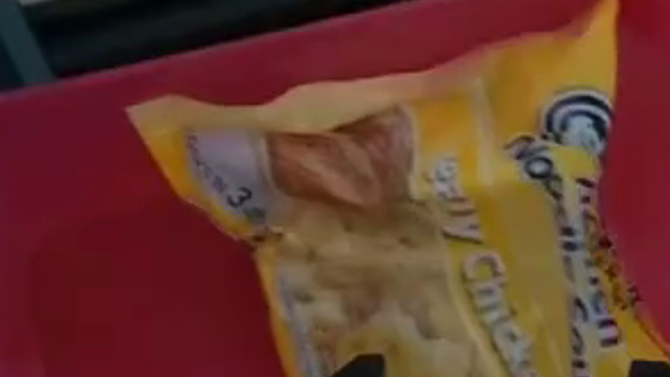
Looking at the spot at (399, 202) and the spot at (227, 21), what sits nearer the lens is the spot at (399, 202).
The z-distance from the camera to the spot at (277, 7) is 22.0 cm.
The image puts the spot at (296, 12) at a depth of 22.3 cm.
Going straight from the spot at (296, 12) to the spot at (227, 21) covers 1.9 cm.
Along the camera's viewing axis, the spot at (389, 101) is 15.6 cm out.
From the viewpoint of this photo, the spot at (277, 46) is 15.7 cm away.
